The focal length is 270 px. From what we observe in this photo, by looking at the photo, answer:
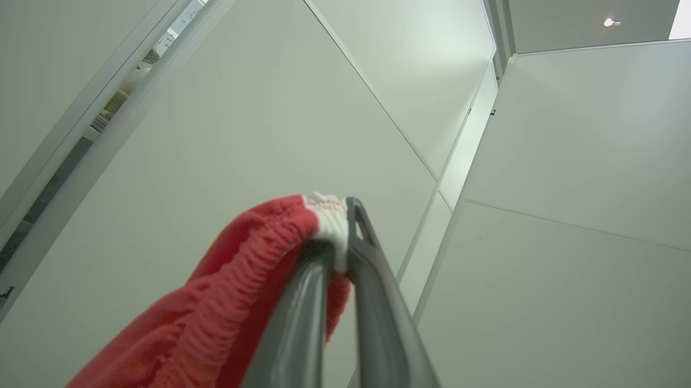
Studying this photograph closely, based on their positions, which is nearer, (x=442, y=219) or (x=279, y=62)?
(x=279, y=62)

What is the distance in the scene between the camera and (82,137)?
15.25 inches

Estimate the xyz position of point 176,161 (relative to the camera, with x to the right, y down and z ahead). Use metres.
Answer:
(-0.309, -0.055, 0.480)

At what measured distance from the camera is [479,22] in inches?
44.73

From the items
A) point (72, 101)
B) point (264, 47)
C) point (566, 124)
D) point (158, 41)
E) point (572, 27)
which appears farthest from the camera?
point (572, 27)

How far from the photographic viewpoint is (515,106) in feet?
3.39

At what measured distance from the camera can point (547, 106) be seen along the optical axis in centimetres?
96.7

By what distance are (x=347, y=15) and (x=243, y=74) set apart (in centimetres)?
33.4

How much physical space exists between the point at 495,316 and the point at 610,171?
1.885 ft

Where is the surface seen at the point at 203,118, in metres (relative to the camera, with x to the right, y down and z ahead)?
(-0.263, -0.138, 0.489)

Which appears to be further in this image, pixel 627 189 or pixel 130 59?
pixel 627 189

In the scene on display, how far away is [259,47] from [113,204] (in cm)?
39.8

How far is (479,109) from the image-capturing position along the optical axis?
1285 millimetres

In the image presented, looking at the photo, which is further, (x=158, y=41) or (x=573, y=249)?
(x=573, y=249)

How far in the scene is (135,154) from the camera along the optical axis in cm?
43.7

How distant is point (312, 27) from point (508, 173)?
0.81 metres

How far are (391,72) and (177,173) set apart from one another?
0.65 meters

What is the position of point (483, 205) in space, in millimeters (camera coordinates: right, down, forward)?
(493, 48, 921)

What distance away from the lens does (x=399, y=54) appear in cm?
82.4

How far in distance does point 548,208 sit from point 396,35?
0.74 m

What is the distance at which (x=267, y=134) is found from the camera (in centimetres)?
58.5

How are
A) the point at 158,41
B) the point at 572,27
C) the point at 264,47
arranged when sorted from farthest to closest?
the point at 572,27, the point at 264,47, the point at 158,41

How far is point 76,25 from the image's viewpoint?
348 millimetres
